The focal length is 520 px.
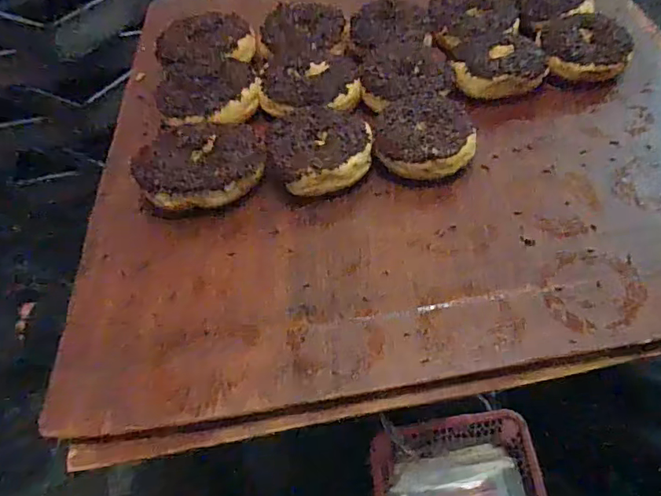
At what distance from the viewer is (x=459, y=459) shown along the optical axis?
637mm

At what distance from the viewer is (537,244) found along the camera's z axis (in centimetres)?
38.8

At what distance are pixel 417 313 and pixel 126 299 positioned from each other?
0.703ft

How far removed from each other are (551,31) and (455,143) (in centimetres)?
20.9

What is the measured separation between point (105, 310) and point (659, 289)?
40.1 centimetres

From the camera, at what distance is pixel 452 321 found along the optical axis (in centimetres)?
35.7

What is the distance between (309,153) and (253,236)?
0.081 meters

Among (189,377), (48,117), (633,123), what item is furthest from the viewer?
(48,117)

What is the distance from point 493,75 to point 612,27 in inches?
6.00

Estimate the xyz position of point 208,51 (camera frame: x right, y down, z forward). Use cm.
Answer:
(-12.0, -20.0, 55.0)

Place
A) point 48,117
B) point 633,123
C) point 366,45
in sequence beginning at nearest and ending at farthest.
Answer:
point 633,123, point 366,45, point 48,117

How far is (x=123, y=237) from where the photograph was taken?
0.452 m

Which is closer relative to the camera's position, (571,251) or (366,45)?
(571,251)

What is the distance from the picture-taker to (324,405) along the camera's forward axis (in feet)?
1.133

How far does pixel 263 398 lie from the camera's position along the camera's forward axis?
1.147ft

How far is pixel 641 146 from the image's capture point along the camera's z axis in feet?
1.449

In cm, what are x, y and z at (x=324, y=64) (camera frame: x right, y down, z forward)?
(-0.3, -18.2, 52.2)

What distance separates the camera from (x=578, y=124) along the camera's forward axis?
1.541 feet

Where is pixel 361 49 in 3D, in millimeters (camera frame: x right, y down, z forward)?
(33, -204, 534)

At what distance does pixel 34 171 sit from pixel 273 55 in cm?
78.3

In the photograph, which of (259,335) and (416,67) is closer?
(259,335)

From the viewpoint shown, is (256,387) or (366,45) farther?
(366,45)

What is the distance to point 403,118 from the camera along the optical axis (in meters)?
0.455
